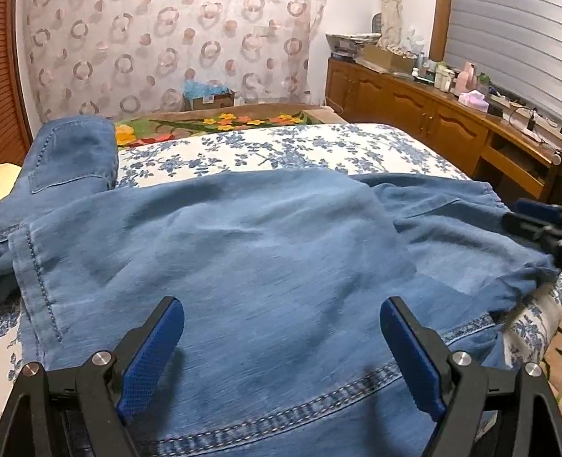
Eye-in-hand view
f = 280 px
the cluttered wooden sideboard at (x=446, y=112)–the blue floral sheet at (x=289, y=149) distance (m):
1.233
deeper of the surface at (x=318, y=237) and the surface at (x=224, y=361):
surface at (x=318, y=237)
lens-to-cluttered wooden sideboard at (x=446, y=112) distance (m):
1.158
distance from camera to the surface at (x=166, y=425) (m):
0.086
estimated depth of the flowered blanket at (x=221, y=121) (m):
1.186
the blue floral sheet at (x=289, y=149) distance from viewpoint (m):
0.377
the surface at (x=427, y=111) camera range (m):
1.272
